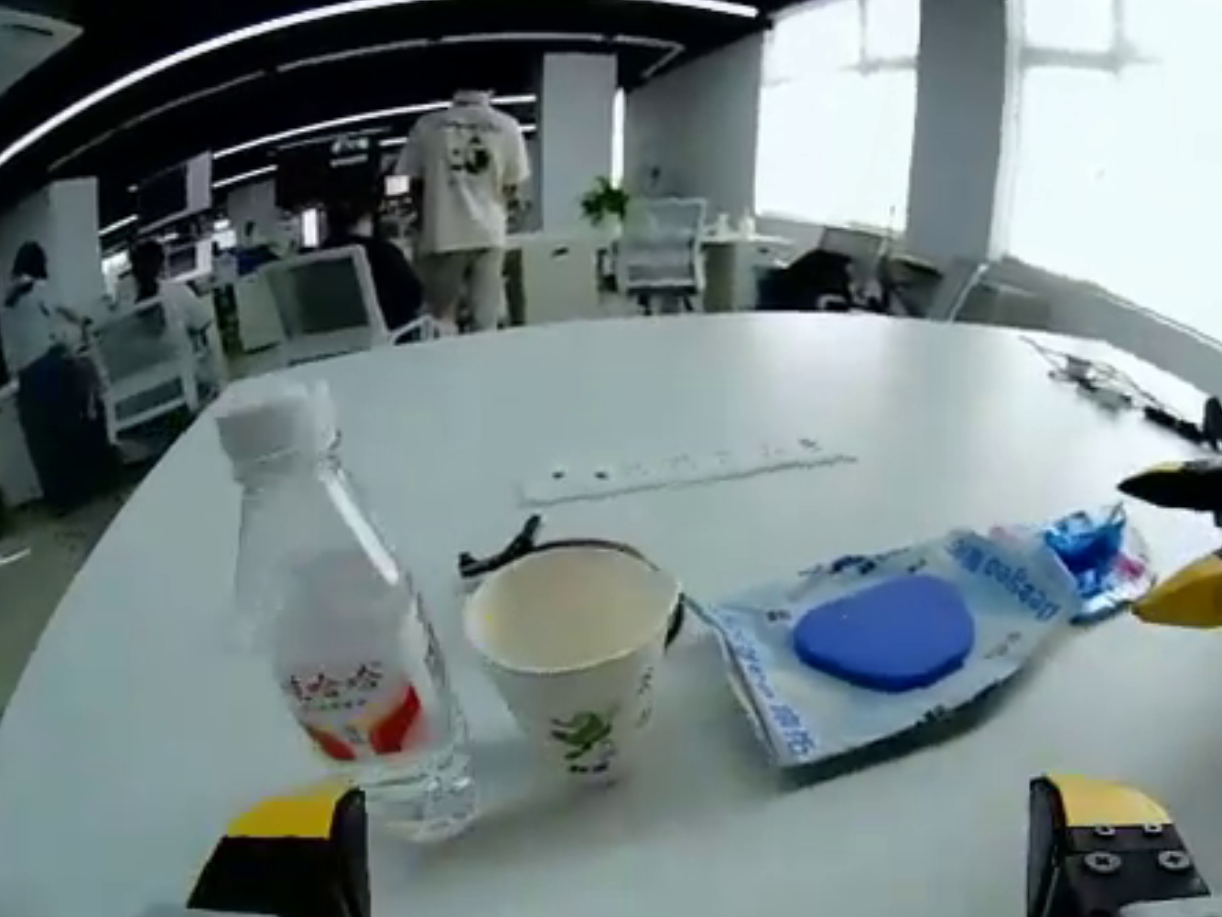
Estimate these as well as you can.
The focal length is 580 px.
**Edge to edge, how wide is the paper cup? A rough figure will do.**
Best guess: 7 centimeters.

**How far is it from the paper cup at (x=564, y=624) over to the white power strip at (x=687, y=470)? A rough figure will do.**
My estimate is 27 centimeters.

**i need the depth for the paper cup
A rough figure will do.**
The camera is 21 centimeters from the paper cup.

